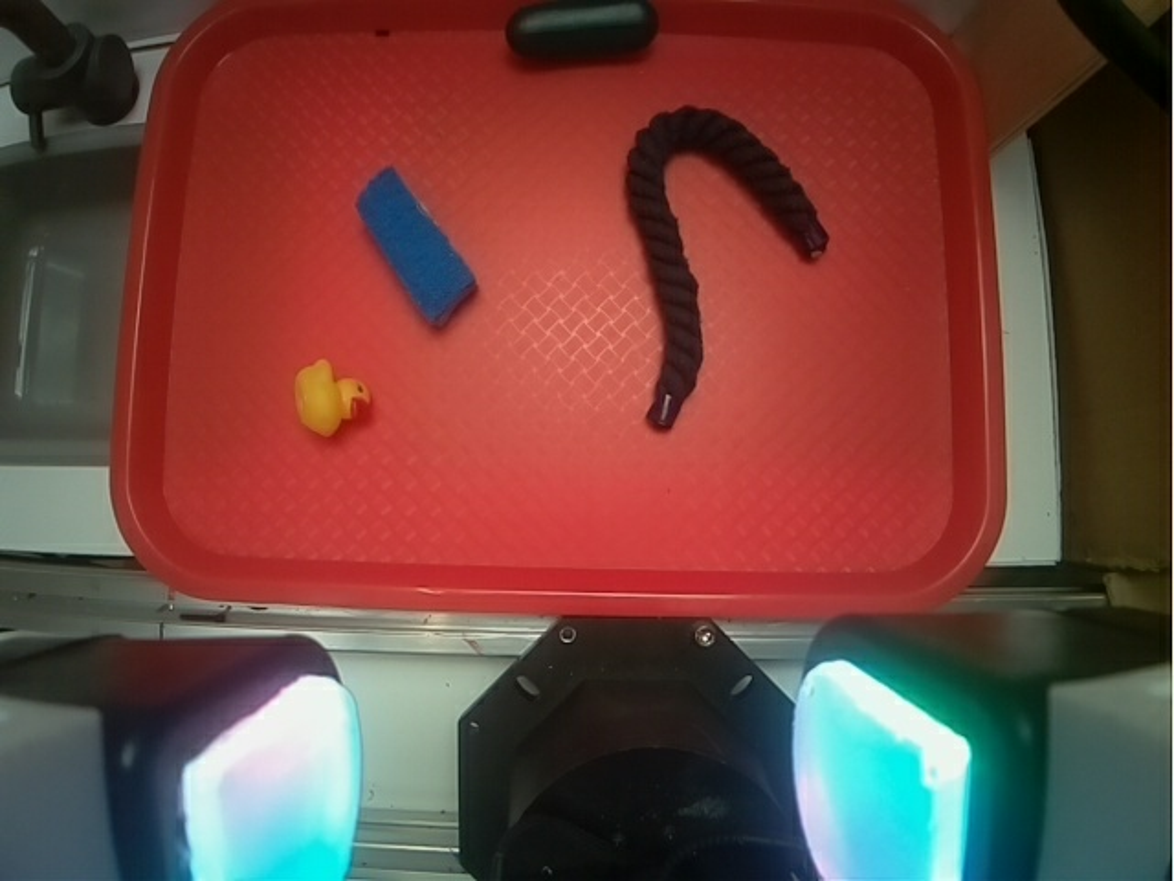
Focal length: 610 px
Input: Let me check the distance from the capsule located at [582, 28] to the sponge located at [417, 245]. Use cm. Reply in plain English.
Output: The real-world distance between the capsule and the sponge is approximately 13.5 centimetres.
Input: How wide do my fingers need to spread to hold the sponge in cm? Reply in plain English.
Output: The physical width of the sponge comes out to 2.7 centimetres.
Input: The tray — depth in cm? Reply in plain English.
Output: The tray appears at a camera distance of 28.2 centimetres.
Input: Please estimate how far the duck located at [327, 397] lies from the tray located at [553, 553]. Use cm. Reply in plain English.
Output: The distance of the duck from the tray is about 12.3 centimetres.
